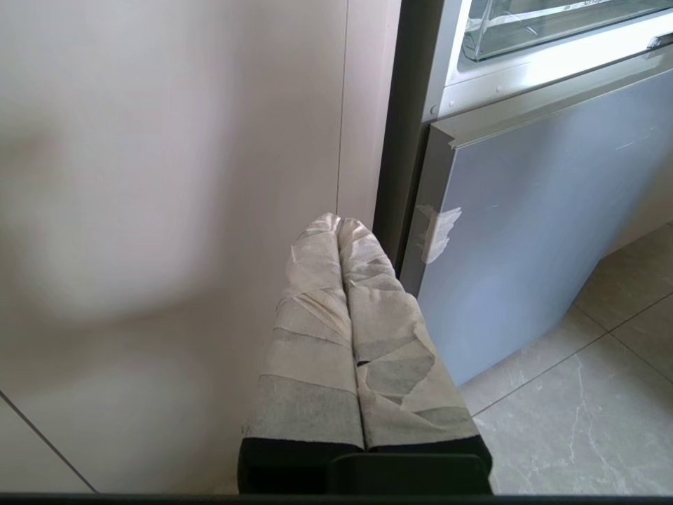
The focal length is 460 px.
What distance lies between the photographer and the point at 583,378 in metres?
1.229

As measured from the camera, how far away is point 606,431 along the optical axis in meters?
1.139

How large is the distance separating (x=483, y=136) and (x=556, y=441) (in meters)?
0.856

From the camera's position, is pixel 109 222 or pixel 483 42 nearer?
pixel 109 222

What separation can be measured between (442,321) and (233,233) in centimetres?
44.8

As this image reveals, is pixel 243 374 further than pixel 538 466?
No

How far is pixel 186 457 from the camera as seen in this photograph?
0.828 meters

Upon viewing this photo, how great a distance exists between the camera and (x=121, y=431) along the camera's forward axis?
2.203 ft

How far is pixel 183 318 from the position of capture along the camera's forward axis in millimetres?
590

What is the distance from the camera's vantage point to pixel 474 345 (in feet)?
3.350

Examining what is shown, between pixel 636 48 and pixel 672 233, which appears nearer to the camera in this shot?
pixel 636 48

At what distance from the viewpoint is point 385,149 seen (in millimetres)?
643

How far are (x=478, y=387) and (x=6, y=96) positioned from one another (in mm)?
1135

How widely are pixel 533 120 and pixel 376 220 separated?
252mm

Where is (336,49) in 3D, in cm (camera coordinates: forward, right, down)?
(47.0, -0.2, -20.5)

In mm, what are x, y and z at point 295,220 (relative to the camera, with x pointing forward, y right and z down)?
(594, -56, -42)

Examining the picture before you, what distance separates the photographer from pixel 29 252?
0.417 metres

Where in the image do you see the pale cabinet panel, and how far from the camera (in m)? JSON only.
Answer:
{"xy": [92, 211], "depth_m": 0.427}
